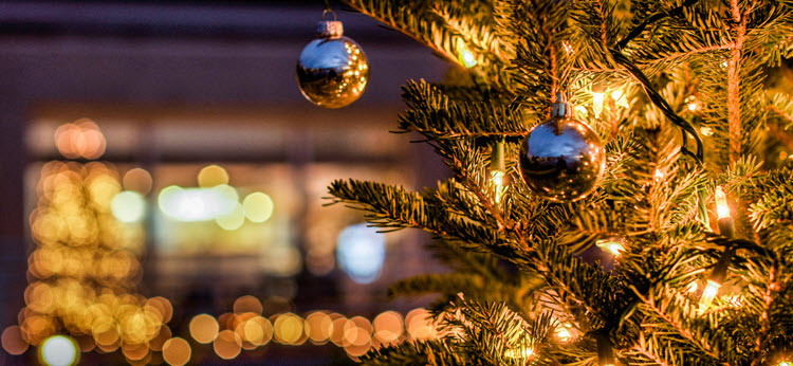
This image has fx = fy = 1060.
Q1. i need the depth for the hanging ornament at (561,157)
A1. 67.4 cm

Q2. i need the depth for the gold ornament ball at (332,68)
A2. 90.7 cm

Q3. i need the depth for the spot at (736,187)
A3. 79.6 cm

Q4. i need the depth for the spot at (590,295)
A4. 72.9 cm

